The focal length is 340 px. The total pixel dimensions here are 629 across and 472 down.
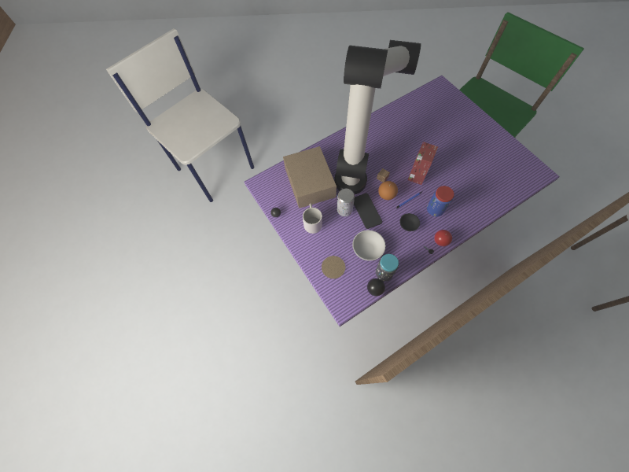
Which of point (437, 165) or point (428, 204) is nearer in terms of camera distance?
point (428, 204)

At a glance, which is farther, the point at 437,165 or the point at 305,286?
the point at 305,286

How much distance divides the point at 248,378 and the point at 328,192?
3.779 ft

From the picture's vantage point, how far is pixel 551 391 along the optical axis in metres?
1.78

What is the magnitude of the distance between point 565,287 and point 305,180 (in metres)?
1.74

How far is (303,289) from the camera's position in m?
2.05

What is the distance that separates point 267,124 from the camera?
2.60m

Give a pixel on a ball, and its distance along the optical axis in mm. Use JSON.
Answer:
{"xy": [376, 287], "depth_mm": 1217}

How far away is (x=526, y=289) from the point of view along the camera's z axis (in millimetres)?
2007

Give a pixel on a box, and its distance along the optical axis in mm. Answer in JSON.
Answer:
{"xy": [310, 177], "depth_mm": 1388}

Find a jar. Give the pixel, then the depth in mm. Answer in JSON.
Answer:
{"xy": [387, 267], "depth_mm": 1184}

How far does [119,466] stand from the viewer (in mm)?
1705

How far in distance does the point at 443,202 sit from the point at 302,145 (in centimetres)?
145.5

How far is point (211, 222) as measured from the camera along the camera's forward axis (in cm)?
226.3

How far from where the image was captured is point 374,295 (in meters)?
1.23

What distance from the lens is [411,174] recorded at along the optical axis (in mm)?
1430

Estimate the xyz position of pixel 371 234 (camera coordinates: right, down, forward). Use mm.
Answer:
(229, -5, 1348)

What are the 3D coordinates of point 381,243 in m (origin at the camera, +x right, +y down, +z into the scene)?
(0.266, 0.030, 1.330)

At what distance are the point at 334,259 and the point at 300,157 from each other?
461mm

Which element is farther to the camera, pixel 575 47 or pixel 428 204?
pixel 575 47
